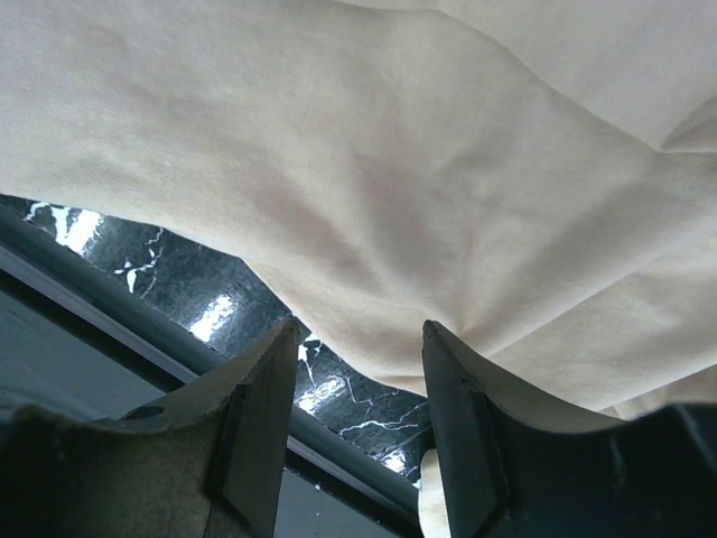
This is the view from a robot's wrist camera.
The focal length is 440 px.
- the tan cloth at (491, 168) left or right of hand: right
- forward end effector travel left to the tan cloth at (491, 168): 49 mm
